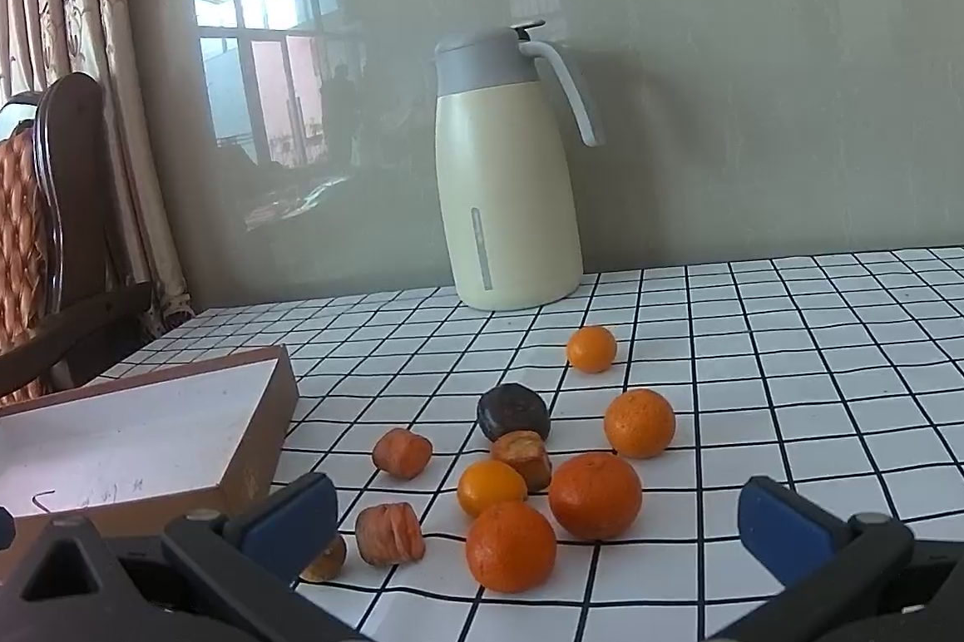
If the brown fruit at <399, 453> tows the bigger orange at <594, 487> behind it, which way is the pair heading in the image, right or left?
Answer: Left.
Say someone nudges the box at <131, 453> straight toward the middle of the picture. Would it slide right or left?
Answer: Right.
Which way, right or left in the camera view, would the brown fruit at <399, 453> need to slide to close the horizontal gap with the bigger orange at <594, 487>?
Answer: Right.
